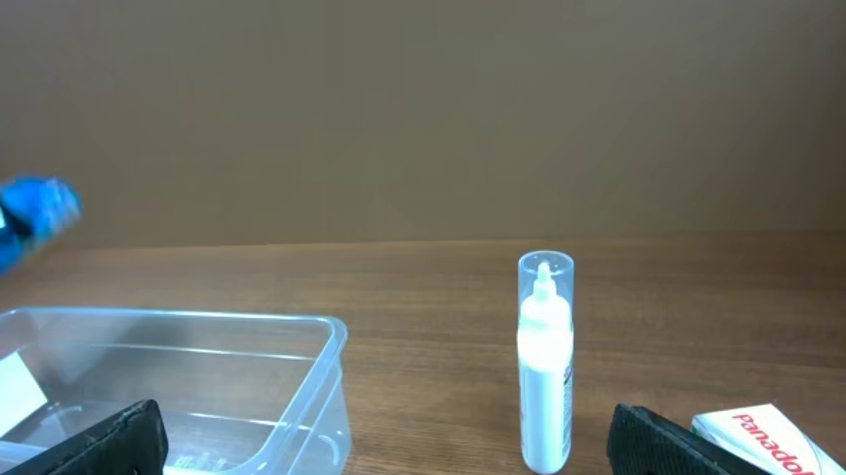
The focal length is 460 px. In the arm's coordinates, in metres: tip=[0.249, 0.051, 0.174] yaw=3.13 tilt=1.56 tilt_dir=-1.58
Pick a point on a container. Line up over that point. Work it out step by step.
Container: at (240, 373)
Going straight down, the gripper lands: below the image
Gap right in the image ≈ -0.138 m
Gap up in the image ≈ 0.202 m
Image right, in the arm's axes = (cos(yaw), sin(yaw)) = (cos(3.13), sin(3.13)) = (-1.000, 0.012)
Image up, in the arm's axes = (-sin(yaw), cos(yaw)) = (-0.012, -1.000)
Move = gap right × image right + gap up × image up = -0.138 × (-1.000, 0.012) + 0.202 × (-0.012, -1.000) = (0.136, -0.204) m
Target = tip + move = (0.249, 0.051) + (0.136, -0.204) = (0.385, -0.153) m
Length of the move = √(0.136² + (-0.204)²) = 0.245 m
Lined up to begin with (within 0.02 m)? 0.245 ≥ 0.02, so no
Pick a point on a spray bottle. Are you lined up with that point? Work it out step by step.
Spray bottle: at (544, 266)
Going straight down, the gripper lands: below the image
Gap right in the image ≈ 0.071 m
Gap up in the image ≈ 0.153 m
Image right, in the arm's axes = (cos(yaw), sin(yaw)) = (cos(3.13), sin(3.13)) = (-1.000, 0.012)
Image up, in the arm's axes = (-sin(yaw), cos(yaw)) = (-0.012, -1.000)
Move = gap right × image right + gap up × image up = 0.071 × (-1.000, 0.012) + 0.153 × (-0.012, -1.000) = (-0.073, -0.152) m
Target = tip + move = (0.249, 0.051) + (-0.073, -0.152) = (0.176, -0.101) m
Length of the move = √((-0.073)² + (-0.152)²) = 0.169 m
Lined up (within 0.02 m)? 0.169 ≥ 0.02, so no
